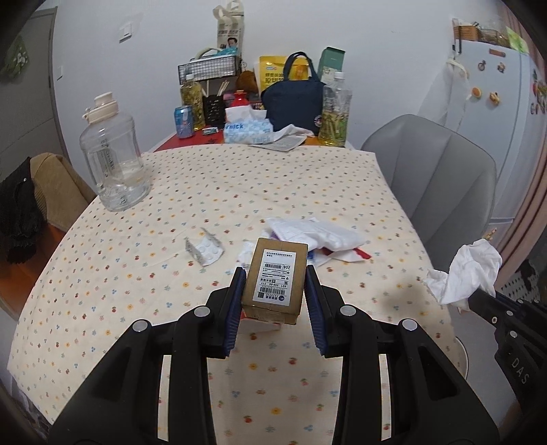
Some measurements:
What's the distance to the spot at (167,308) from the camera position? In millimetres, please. 203 mm
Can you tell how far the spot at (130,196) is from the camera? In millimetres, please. 343 mm
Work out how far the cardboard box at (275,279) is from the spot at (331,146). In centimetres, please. 52.7 cm
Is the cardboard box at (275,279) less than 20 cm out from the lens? yes
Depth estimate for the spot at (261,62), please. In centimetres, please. 64.8 cm
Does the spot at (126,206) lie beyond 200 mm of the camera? yes
